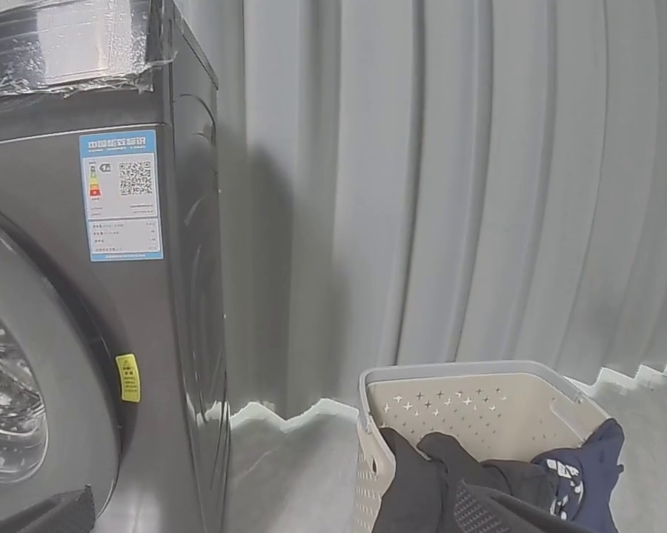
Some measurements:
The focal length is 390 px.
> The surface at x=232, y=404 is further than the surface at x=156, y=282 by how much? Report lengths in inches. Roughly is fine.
25
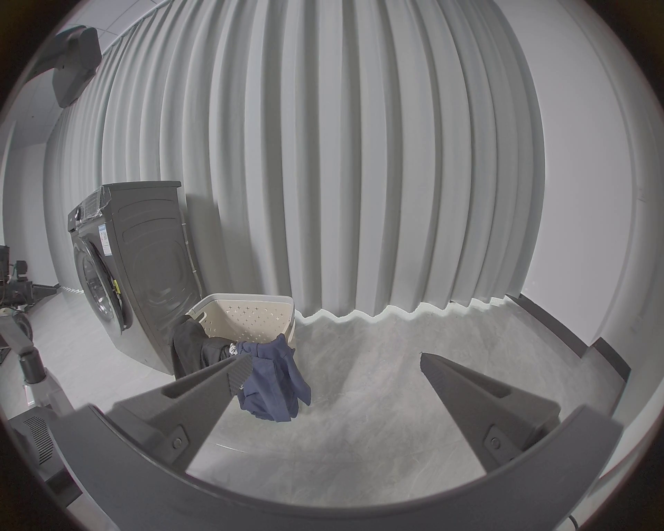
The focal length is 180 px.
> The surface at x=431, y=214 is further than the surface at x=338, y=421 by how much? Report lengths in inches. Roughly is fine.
13
